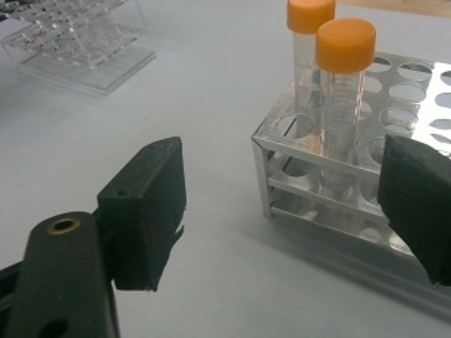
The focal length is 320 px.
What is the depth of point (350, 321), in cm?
16.8
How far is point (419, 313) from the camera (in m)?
0.168
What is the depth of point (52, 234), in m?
0.065
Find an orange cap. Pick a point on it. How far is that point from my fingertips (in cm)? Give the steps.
Where the fingertips would meet: pixel (284, 180), depth: about 11.2 cm
Orange cap: pixel (347, 34), depth: about 11.0 cm
Forward = object depth - fingertip depth = 11.0 - 11.2 = -0.2 cm
Right of the fingertips: about 2.2 cm
Down from the fingertips: about -5.1 cm
Total distance = sqrt(forward^2 + right^2 + down^2) = sqrt((-0.2)^2 + 2.2^2 + (-5.1)^2) = 5.6 cm
